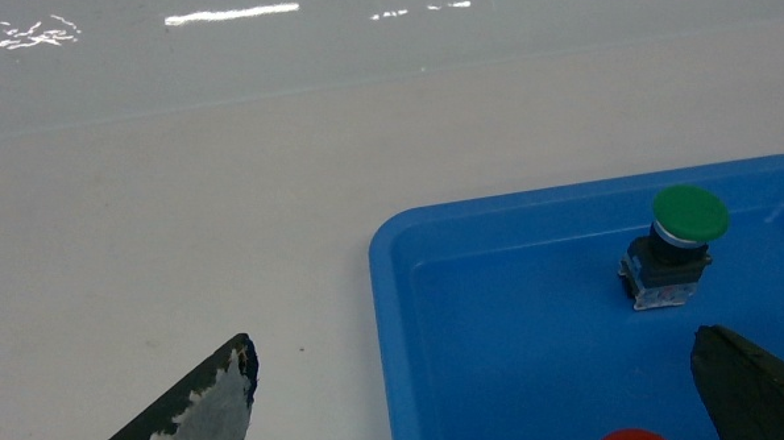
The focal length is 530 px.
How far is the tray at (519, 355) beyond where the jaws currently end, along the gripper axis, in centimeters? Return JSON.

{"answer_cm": 15.1}

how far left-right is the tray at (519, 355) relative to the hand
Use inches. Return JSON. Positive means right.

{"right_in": 1.7}

